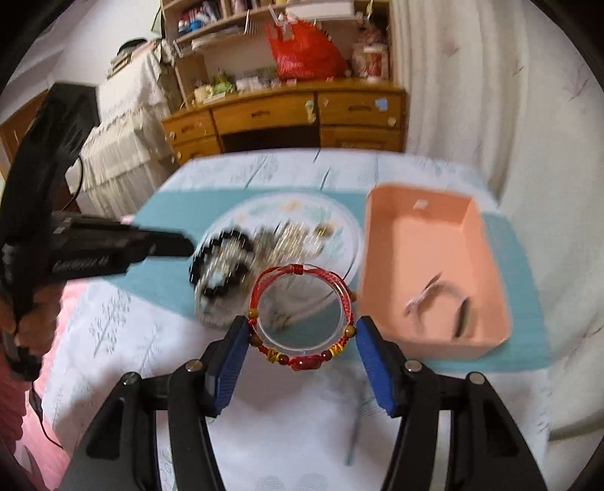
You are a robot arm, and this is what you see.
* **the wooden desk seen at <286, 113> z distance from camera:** 31.9 inches.
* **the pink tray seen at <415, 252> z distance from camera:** 9.1 inches.
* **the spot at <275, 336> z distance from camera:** 7.6 inches.
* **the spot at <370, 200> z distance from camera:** 8.8 inches.
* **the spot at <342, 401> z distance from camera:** 6.0 inches.
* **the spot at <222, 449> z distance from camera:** 5.1 inches.
